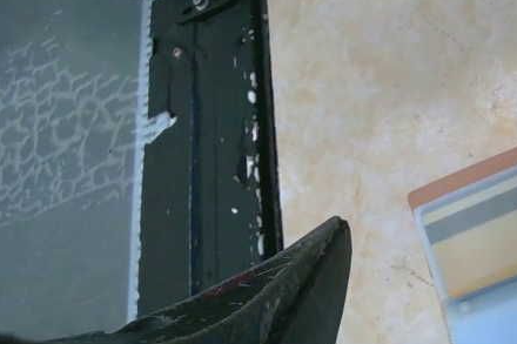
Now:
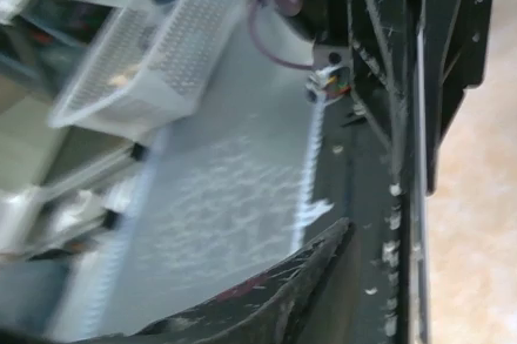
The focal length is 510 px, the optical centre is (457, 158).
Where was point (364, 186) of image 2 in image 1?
[213, 94]
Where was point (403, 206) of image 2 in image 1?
[262, 113]
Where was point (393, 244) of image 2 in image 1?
[253, 157]
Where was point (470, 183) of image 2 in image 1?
[335, 86]
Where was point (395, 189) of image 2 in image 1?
[252, 96]
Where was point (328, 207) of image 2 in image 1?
[171, 121]
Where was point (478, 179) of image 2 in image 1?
[344, 80]
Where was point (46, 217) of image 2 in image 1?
out of view
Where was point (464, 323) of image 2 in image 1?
hidden
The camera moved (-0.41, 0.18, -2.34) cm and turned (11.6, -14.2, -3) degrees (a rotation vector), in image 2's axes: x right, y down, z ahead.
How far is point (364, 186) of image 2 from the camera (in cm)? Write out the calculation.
In image 1: (213, 94)
Lens distortion: small
Without the rotation = (213, 94) rotated by (-11.6, 14.2, 3) degrees = (356, 191)
Shift in x = 356 − 364 = -8 px, too small to triangulate
Depth by eye ≈ 49.0 cm
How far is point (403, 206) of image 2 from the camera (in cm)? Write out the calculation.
In image 1: (262, 113)
Lens distortion: small
Without the rotation = (262, 113) rotated by (-11.6, 14.2, 3) degrees = (397, 210)
Shift in x = 397 − 403 = -6 px, too small to triangulate
Depth by eye ≈ 45.3 cm
